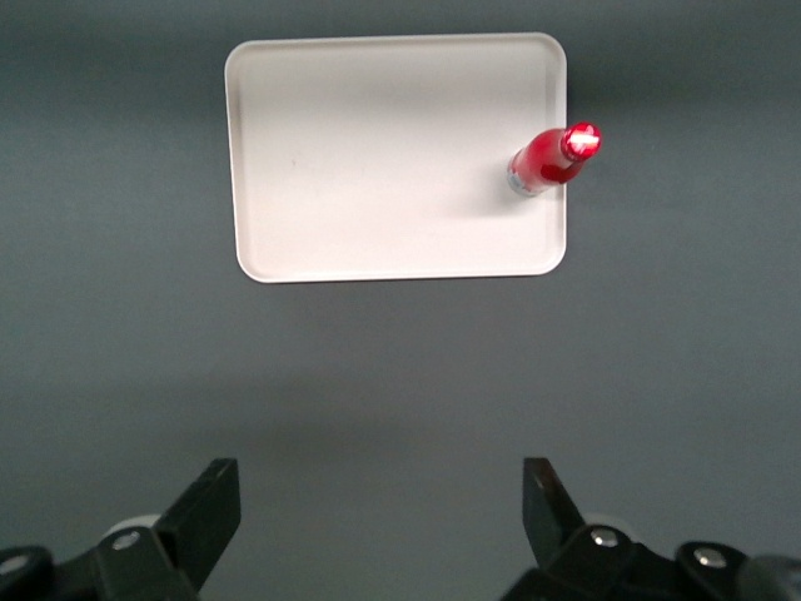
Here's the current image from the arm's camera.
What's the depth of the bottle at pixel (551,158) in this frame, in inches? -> About 16.1in.
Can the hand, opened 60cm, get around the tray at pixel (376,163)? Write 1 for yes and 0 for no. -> 1
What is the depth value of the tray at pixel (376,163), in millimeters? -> The tray at pixel (376,163) sits about 549mm away.
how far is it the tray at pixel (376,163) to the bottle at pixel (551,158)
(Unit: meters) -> It's about 0.215m.
